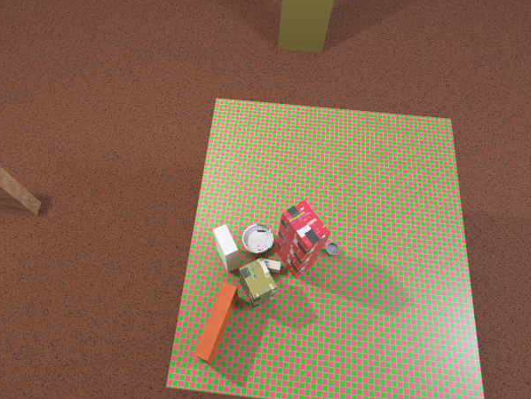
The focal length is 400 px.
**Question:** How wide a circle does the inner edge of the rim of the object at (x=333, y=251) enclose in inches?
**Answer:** ~1.3 inches.

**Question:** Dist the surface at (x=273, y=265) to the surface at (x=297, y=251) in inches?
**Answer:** ~5.8 inches.

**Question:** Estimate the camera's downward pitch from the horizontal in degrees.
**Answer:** ~65 degrees.

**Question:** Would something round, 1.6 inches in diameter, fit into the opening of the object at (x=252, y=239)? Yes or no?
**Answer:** Yes.

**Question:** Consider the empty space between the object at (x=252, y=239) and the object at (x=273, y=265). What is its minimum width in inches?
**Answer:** ~0.6 inches.

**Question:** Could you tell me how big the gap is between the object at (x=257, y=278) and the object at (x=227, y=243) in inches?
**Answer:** ~1.4 inches.

